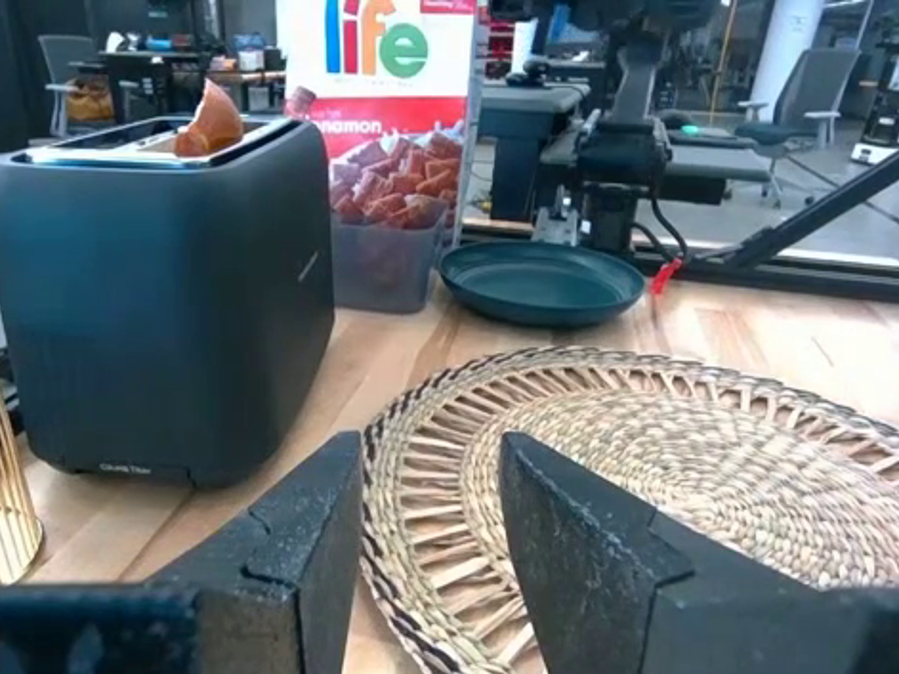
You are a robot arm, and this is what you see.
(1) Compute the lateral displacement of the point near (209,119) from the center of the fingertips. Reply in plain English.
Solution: Close to 0.099 m to the left.
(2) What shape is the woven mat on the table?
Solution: Round
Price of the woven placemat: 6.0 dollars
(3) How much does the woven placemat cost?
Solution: 6.0 dollars
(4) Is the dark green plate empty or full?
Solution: Empty
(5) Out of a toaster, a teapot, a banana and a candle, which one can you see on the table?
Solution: Toaster
